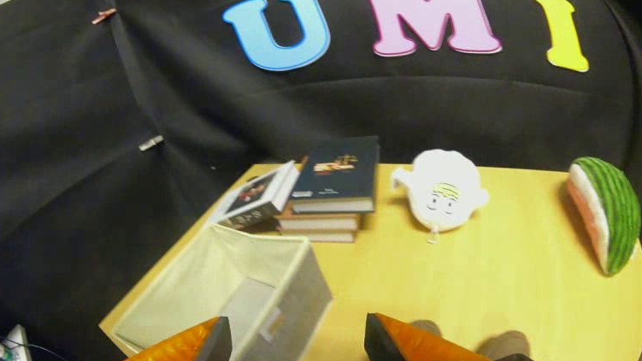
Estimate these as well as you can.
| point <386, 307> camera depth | 39.2 cm |
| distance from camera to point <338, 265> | 50.6 cm |
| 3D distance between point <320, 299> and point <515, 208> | 46.8 cm |
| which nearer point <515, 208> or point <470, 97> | point <515, 208> |
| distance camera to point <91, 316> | 63.7 cm |
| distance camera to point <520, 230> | 44.8 cm |
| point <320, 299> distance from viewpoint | 38.2 cm |
